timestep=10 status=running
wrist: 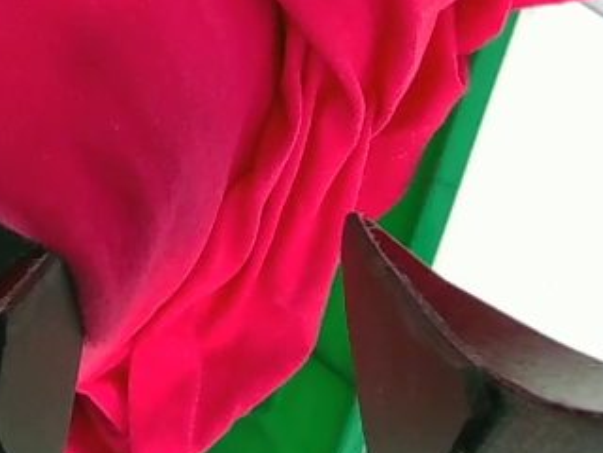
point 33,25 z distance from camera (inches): 4.6
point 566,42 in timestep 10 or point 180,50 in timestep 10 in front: point 180,50 in timestep 10
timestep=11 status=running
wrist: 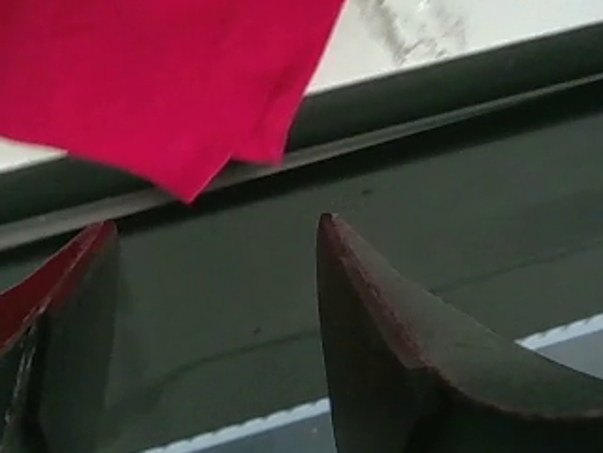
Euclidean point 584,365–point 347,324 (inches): 11.8
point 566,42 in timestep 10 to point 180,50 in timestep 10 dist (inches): 9.8
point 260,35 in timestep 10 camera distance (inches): 6.2
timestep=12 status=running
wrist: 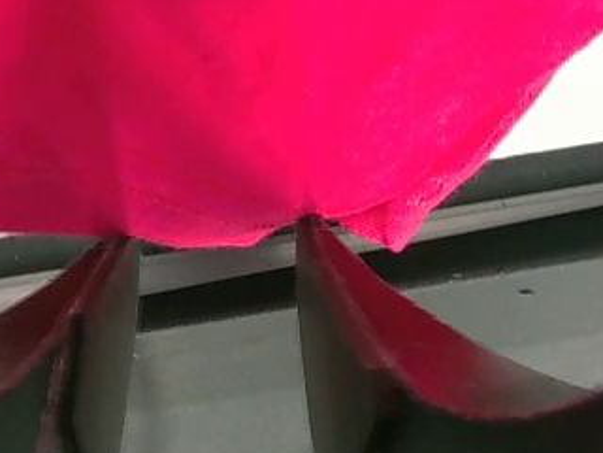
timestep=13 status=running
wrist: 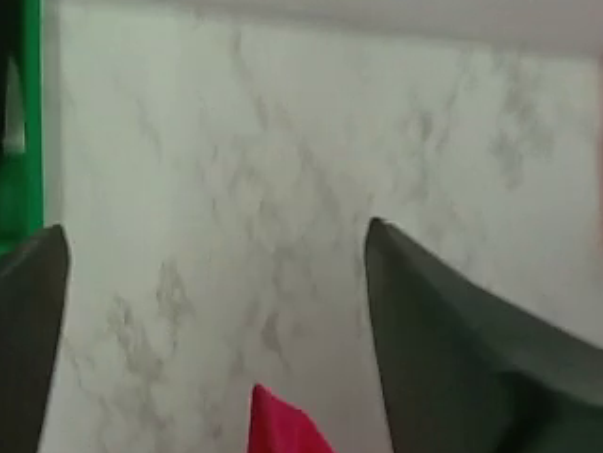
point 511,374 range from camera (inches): 3.2
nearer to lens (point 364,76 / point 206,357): point 206,357
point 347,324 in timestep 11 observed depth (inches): 4.4
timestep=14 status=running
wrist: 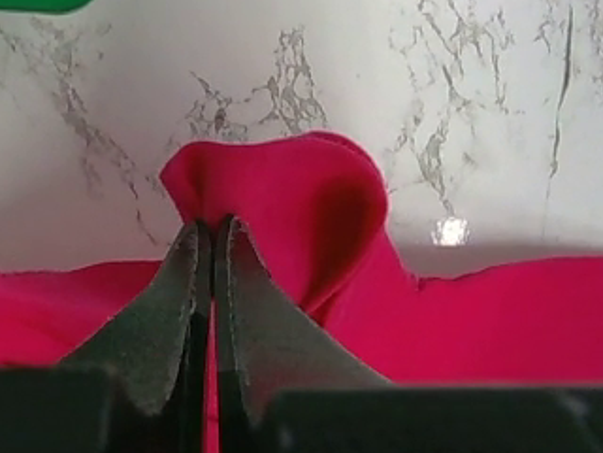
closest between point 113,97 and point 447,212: point 113,97
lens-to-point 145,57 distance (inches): 12.2
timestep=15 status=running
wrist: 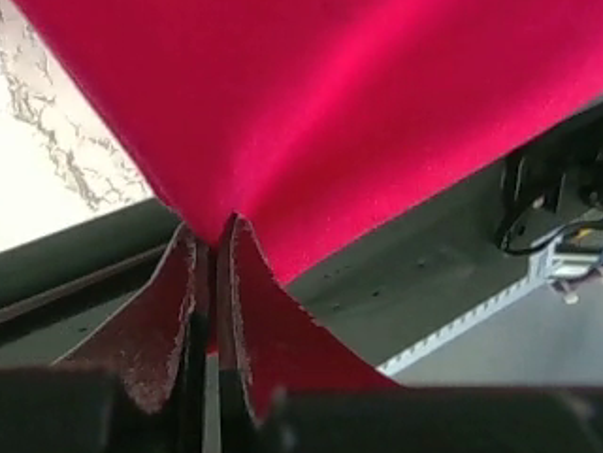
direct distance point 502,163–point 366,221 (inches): 11.0
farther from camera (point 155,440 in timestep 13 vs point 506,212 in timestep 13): point 506,212 in timestep 13
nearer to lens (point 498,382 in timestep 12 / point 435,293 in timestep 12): point 498,382 in timestep 12
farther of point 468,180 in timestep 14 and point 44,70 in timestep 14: point 468,180 in timestep 14
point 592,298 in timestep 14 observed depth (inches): 16.4
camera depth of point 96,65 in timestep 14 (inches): 11.9
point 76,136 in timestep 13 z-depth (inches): 22.6
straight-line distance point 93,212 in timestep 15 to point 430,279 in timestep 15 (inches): 8.6
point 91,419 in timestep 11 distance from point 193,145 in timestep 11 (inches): 4.7
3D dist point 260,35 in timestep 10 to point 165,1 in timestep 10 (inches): 1.2
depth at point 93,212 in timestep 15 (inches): 10.6
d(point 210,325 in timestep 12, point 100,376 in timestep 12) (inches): 2.5
